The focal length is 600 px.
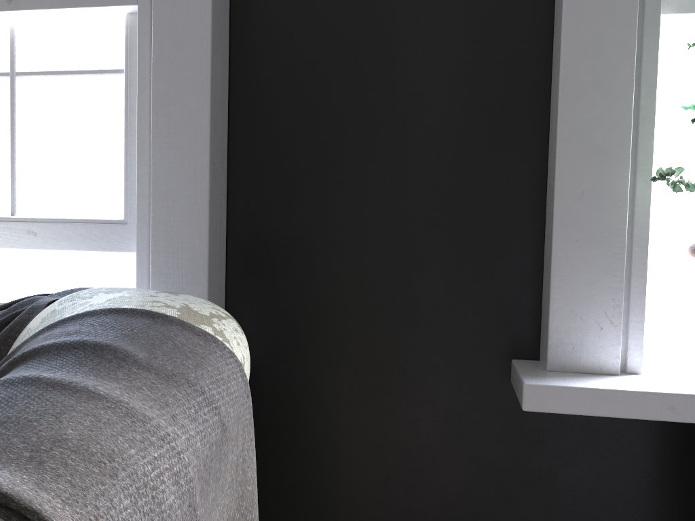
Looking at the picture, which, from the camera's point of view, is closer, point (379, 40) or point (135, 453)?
point (135, 453)

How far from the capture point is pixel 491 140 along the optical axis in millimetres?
1689

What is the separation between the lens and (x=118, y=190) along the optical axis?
6.11ft

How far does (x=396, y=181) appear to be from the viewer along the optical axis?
174 centimetres

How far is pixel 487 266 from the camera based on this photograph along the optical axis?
1707 millimetres

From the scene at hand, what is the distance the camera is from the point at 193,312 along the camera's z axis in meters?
0.92

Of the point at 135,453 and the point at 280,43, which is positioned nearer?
the point at 135,453

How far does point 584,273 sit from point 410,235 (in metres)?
0.48

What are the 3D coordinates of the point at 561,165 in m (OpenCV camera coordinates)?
(0.54, -0.27, 1.53)

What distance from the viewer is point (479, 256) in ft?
5.61

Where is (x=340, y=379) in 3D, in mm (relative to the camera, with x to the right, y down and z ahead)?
(-21, 320, 1799)

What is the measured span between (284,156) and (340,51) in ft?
1.13

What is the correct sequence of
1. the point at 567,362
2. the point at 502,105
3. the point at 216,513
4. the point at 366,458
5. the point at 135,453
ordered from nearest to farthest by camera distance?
the point at 135,453 → the point at 216,513 → the point at 567,362 → the point at 502,105 → the point at 366,458

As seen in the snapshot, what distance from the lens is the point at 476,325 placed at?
172 centimetres

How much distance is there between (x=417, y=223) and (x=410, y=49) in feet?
1.63

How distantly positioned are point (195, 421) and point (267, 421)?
1.22 meters

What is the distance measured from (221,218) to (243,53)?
0.50 metres

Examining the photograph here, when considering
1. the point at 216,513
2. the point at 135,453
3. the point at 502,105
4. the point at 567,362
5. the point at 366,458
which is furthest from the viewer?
the point at 366,458

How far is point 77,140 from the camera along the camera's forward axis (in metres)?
1.88

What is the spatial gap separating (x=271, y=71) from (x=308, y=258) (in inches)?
22.4

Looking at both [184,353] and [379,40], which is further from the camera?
[379,40]

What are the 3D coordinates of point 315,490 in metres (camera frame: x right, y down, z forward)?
(-0.10, 0.66, 1.83)

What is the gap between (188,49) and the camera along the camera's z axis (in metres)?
1.69
